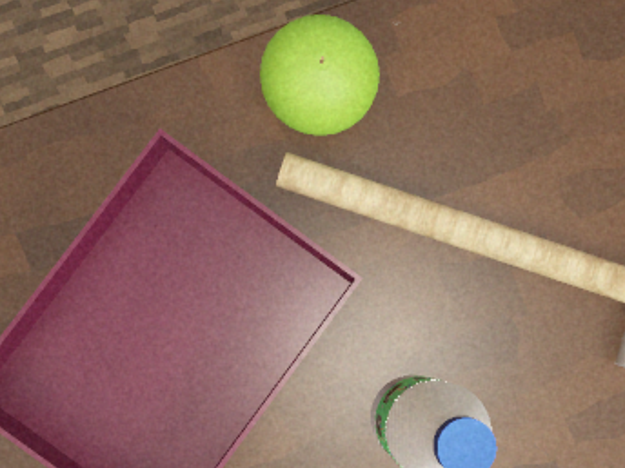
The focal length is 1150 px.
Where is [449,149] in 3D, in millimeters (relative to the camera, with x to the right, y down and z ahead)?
(98, -60, 815)

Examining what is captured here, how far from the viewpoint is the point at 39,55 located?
1.586 meters

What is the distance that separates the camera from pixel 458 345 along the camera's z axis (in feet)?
2.632

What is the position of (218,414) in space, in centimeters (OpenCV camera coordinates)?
(-6.5, 12.5, 79.0)

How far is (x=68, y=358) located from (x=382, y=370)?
0.710 ft

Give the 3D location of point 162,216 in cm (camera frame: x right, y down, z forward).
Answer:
(-10.4, -1.2, 80.1)

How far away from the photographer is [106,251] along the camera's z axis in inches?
31.41

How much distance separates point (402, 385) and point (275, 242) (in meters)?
0.147

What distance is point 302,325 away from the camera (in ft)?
2.616

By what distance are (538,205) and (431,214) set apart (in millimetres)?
85

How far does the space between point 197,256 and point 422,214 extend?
15.9 cm

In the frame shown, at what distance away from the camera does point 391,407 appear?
683 mm

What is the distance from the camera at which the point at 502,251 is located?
78.6 centimetres

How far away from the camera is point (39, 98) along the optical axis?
1581 mm

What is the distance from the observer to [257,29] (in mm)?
1599

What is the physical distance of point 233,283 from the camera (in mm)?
798
